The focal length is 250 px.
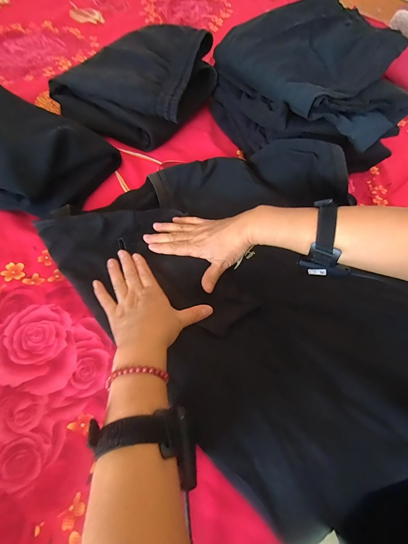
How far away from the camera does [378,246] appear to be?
0.281 meters

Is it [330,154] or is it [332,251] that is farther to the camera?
[330,154]

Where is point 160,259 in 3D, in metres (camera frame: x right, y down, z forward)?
(-0.067, -0.019, 0.390)

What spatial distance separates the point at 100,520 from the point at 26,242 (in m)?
0.374

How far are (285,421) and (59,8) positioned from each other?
132.6 centimetres

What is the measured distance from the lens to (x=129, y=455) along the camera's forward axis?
0.186m

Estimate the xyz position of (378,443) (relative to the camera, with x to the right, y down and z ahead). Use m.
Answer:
(0.194, 0.190, 0.280)

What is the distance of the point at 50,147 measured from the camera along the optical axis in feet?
1.297

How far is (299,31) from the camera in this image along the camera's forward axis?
448 mm

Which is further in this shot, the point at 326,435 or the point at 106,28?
the point at 106,28

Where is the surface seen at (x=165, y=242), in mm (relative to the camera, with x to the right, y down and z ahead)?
(-61, -47, 395)

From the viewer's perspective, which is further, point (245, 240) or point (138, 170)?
point (138, 170)

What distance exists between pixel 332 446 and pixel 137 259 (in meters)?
0.336

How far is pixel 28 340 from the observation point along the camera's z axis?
32.3 cm

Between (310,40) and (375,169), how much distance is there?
0.950 feet

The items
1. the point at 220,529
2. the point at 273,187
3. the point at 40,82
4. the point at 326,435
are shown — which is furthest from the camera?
the point at 40,82

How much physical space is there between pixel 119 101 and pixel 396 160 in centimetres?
63.1

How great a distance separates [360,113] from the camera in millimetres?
458

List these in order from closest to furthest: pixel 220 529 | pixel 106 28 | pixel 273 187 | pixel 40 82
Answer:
pixel 220 529 < pixel 273 187 < pixel 40 82 < pixel 106 28

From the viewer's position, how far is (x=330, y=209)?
1.047 feet

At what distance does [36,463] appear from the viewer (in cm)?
26.8

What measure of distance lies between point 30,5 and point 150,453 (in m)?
1.313

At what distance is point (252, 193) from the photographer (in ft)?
1.523
